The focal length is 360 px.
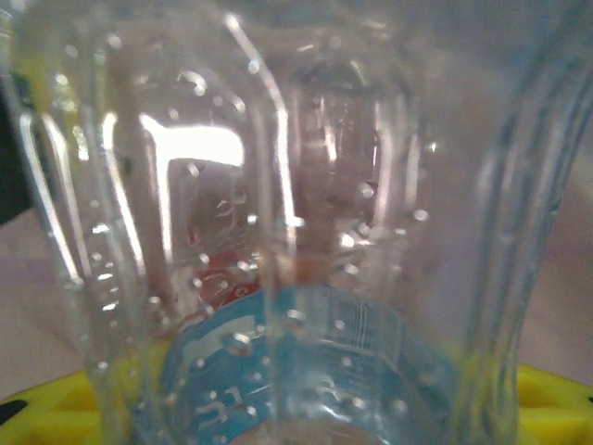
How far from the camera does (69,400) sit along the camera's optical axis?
0.207ft

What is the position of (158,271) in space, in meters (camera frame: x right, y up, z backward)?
(-0.061, -0.020, -0.159)

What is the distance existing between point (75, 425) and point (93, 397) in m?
0.010

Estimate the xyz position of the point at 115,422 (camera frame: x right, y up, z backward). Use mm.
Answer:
(-29, -31, -57)

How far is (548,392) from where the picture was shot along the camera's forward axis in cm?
6.5

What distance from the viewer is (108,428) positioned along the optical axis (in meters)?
0.058

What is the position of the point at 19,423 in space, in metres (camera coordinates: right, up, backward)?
(-0.044, -0.031, -0.056)

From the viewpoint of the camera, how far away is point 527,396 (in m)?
0.067

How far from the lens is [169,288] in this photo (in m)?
0.159

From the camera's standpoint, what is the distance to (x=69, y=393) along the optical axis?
0.213 ft

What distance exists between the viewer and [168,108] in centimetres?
15.6

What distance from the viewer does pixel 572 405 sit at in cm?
6.0

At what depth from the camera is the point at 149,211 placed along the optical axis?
15.8cm
